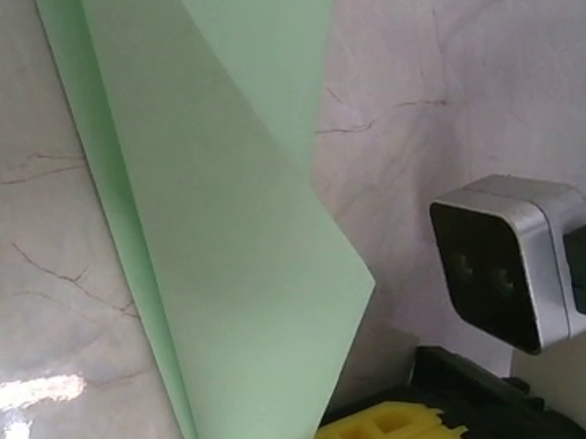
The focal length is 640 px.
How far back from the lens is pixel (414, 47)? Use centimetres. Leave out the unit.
18.9

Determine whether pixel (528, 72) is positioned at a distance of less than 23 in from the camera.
yes

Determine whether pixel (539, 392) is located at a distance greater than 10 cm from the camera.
yes

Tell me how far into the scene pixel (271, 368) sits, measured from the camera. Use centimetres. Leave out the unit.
15.4

